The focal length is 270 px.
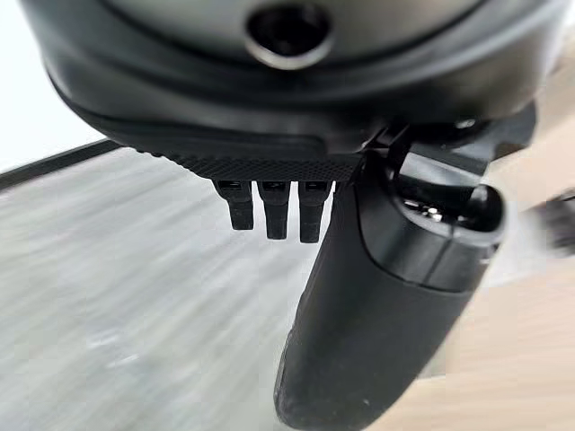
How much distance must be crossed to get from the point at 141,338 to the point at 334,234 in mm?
511

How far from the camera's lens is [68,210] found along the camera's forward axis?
0.493m

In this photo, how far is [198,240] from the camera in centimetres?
57.8

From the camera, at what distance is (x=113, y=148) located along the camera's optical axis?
1.914 ft

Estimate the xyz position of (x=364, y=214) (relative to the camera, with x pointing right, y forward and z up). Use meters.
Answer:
(0.015, 0.065, 0.003)

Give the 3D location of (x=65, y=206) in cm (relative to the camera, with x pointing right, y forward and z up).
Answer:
(-43.0, 49.4, 3.5)

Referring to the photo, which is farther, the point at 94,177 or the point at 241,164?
the point at 94,177

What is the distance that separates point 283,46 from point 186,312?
542 mm

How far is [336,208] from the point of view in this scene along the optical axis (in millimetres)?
77

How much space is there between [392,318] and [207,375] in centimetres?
51.4

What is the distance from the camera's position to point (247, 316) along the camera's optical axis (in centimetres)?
55.2

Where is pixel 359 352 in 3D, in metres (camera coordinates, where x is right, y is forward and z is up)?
(0.017, 0.077, -0.036)

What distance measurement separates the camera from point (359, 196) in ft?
0.215

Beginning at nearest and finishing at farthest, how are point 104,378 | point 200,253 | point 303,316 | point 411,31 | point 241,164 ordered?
1. point 411,31
2. point 241,164
3. point 303,316
4. point 104,378
5. point 200,253

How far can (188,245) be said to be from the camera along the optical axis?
564 mm

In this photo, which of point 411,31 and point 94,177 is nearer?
point 411,31

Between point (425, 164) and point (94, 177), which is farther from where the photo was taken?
point (94, 177)

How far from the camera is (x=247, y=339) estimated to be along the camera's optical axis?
0.533 m

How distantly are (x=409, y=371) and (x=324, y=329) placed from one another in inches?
1.08

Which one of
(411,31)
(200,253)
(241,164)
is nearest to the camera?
(411,31)

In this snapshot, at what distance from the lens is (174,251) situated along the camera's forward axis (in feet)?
1.790

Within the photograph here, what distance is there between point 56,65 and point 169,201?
59.2 cm

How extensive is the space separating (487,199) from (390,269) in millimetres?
27
